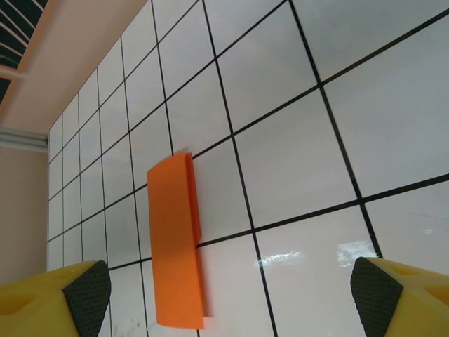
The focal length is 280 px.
What is the current distance between the fingertips and the orange sheet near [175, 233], in m? Digits only.
0.251

